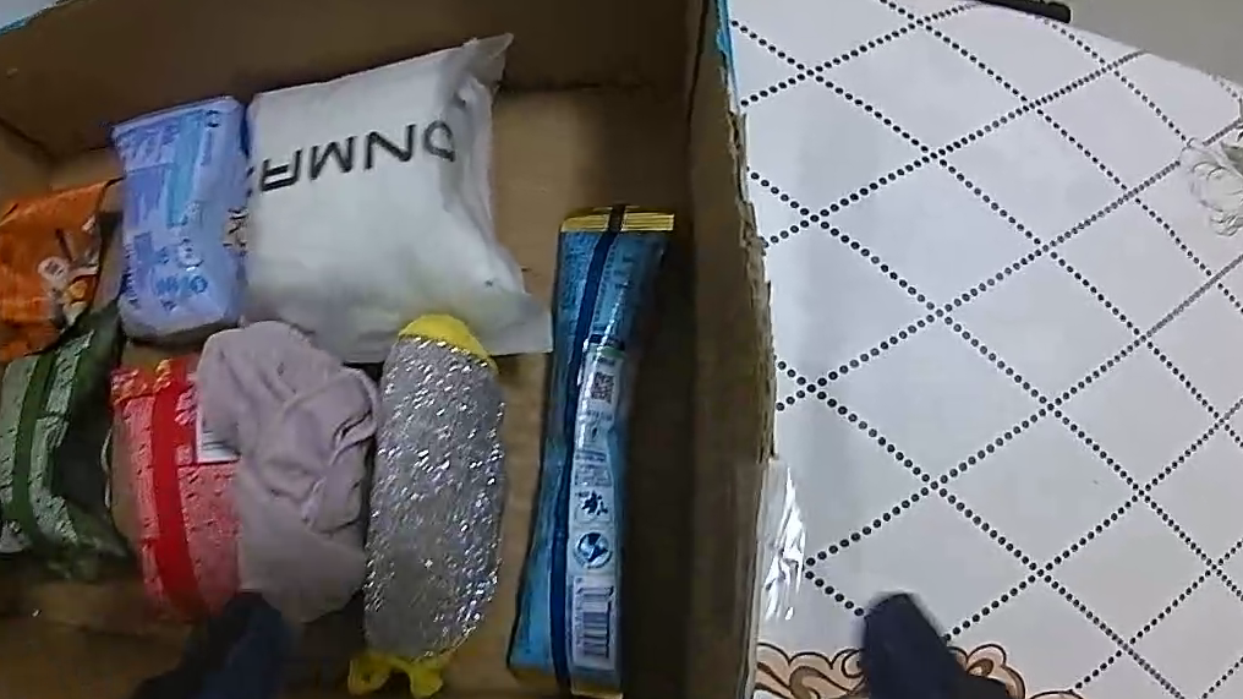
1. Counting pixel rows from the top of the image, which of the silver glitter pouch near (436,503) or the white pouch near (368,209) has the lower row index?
the white pouch
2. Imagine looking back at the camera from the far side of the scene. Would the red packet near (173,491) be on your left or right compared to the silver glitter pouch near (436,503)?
right
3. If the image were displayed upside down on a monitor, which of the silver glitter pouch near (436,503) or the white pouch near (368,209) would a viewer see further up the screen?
the silver glitter pouch
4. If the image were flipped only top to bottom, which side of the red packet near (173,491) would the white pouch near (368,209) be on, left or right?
right
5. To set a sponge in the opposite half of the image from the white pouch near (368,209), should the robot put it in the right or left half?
right
